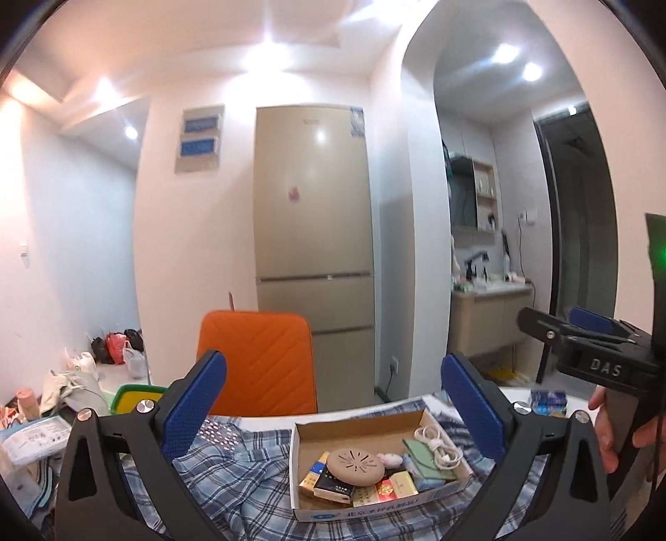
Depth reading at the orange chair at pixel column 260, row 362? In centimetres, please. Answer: 65.6 cm
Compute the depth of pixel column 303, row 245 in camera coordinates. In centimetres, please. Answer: 107.9 cm
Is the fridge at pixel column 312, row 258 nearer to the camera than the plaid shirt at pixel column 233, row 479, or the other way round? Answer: the plaid shirt
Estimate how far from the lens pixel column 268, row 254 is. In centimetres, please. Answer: 105.3 cm
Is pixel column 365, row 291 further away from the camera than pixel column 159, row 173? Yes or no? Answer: no
